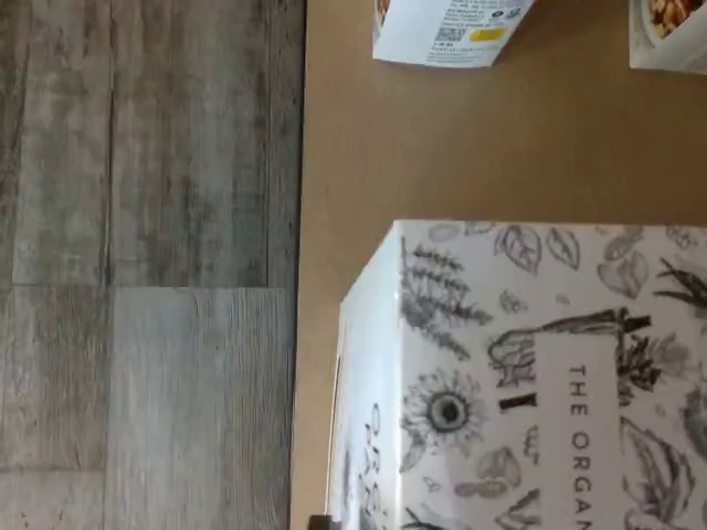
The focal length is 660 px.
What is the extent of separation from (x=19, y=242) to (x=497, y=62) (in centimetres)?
26.7

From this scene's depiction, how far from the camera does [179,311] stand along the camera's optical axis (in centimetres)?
36.6

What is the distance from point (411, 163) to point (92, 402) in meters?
0.209

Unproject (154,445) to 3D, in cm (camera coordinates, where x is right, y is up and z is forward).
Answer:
(-11.1, -8.9, 35.6)

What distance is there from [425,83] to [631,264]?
0.712ft

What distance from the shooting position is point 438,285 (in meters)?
0.121

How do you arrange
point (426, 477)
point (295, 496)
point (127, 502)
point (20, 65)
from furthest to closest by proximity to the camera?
point (20, 65) > point (127, 502) > point (295, 496) > point (426, 477)

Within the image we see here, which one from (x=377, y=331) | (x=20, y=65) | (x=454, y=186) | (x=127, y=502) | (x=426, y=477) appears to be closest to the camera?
(x=426, y=477)

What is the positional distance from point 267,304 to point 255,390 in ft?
0.157

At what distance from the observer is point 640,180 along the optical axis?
32.3 centimetres

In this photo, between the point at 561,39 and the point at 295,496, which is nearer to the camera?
the point at 295,496

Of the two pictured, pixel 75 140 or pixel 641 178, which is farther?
pixel 75 140

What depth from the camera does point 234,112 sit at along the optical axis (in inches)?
15.13

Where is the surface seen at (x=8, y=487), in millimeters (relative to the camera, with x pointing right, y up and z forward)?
(-183, -108, 345)

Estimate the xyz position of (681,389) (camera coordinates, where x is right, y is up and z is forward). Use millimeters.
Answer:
(57, -20, 119)

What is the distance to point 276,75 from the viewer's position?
39.0 centimetres

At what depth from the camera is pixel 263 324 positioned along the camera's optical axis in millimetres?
371

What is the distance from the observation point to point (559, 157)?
321 millimetres

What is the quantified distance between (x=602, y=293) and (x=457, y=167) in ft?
0.662

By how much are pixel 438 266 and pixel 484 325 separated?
13mm

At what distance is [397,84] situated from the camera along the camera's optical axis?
318mm

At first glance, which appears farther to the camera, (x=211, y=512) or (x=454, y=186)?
(x=211, y=512)

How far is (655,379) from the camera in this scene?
0.119 m
